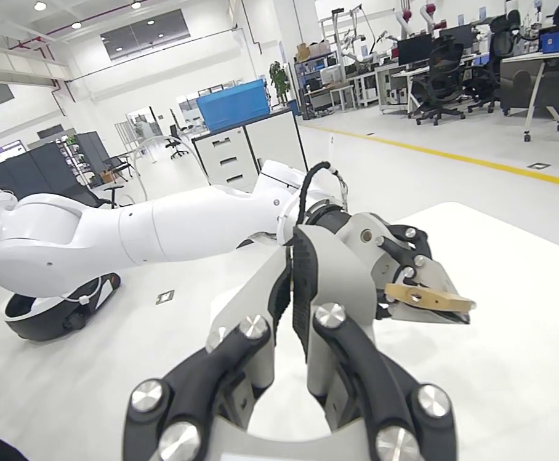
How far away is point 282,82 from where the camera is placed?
5.921 meters

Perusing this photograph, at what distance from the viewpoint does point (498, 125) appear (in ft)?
10.596

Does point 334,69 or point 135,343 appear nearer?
point 135,343

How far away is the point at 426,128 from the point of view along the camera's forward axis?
13.065 feet

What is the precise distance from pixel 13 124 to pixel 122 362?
6.601 meters

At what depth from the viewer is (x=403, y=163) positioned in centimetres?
307.6

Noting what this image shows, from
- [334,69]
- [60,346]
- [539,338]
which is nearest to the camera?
[539,338]

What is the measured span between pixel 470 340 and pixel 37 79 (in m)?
7.725

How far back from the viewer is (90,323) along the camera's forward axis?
91.31 inches

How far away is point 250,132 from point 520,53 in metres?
3.560

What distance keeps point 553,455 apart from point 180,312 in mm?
2056

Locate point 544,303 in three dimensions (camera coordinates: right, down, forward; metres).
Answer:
(0.353, 0.096, 0.365)

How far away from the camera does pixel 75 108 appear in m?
5.854

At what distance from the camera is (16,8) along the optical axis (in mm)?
4044

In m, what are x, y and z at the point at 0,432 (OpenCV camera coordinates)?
(-1.685, 1.211, 1.520)

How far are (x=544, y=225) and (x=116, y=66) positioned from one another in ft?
23.286

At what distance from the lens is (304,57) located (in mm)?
5300

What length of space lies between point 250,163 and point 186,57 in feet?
16.627

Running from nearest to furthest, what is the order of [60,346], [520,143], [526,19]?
1. [60,346]
2. [520,143]
3. [526,19]

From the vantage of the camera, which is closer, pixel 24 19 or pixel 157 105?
pixel 24 19

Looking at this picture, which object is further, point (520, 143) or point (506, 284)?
point (520, 143)

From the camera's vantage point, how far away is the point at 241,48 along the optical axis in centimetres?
608.9

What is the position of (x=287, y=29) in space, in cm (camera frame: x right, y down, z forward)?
(16.8, -339.4, 497.1)
